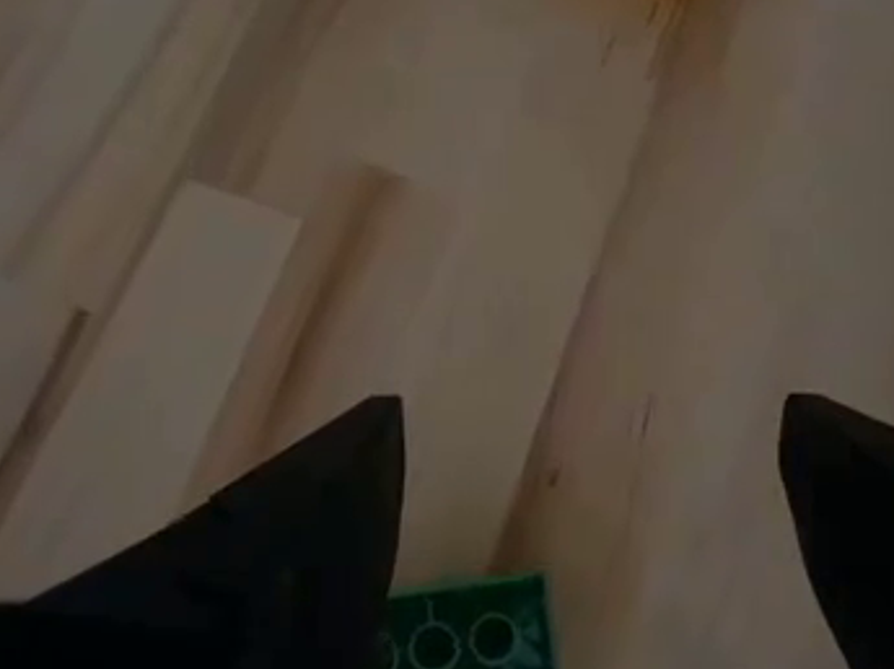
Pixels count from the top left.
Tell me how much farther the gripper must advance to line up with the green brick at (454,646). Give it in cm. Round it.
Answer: 8 cm
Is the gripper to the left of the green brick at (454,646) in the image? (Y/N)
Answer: N
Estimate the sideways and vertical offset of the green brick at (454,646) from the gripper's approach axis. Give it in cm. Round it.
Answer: left: 3 cm, then down: 11 cm
